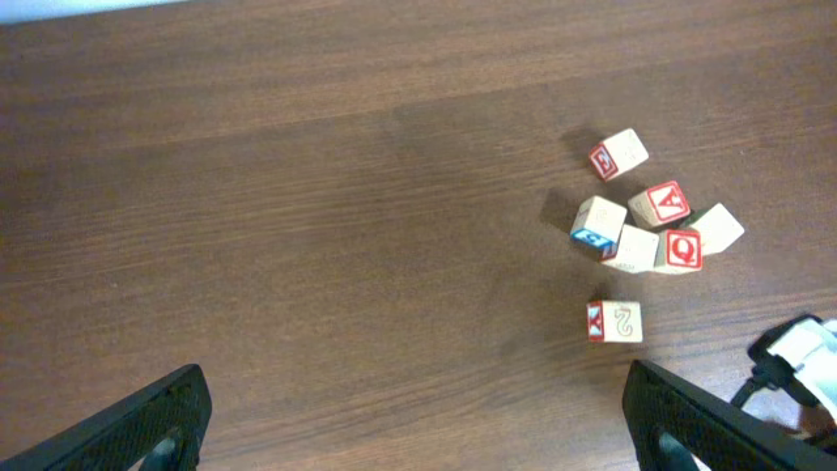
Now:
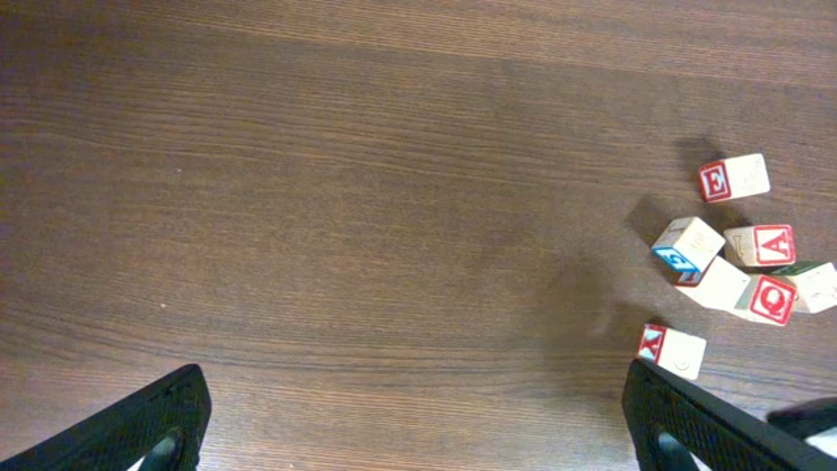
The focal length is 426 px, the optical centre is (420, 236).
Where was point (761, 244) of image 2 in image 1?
[657, 203]
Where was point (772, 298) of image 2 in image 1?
[682, 248]
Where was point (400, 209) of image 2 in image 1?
[334, 264]
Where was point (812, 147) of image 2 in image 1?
[675, 112]
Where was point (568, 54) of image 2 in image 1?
[447, 89]
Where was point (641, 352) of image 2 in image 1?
[590, 332]
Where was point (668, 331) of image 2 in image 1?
[604, 304]
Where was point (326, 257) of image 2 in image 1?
[275, 327]
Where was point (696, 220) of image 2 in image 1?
[596, 199]
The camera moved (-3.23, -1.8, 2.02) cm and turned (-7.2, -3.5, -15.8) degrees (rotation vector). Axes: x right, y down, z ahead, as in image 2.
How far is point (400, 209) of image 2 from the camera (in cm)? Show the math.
In image 1: (334, 264)
Lens distortion: small
With the camera's turn undone = (334, 264) rotated by (7.2, 3.5, 15.8) degrees = (363, 190)
Shift in x = 363 - 400 = -37 px
Pixels from centre = 363 - 420 = -57 px
Depth = (focal length · move right - pixels from centre · move ahead) / shift = (426 · (-3.23) - (-57) · 2.02) / (-37) = (-1375.98 - (-115.14)) / (-37) = -1260.84 / (-37) = 34.1 cm
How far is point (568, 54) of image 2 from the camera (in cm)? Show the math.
In image 1: (447, 89)
Lens distortion: small
With the camera's turn undone = (447, 89) rotated by (7.2, 3.5, 15.8) degrees = (524, 43)
Shift in x = 524 - 568 = -44 px
Pixels from centre = 524 - 420 = 104 px
Depth = (focal length · move right - pixels from centre · move ahead) / shift = (426 · (-3.23) - 104 · 2.02) / (-44) = (-1375.98 - 210.08) / (-44) = -1586.06 / (-44) = 36.0 cm
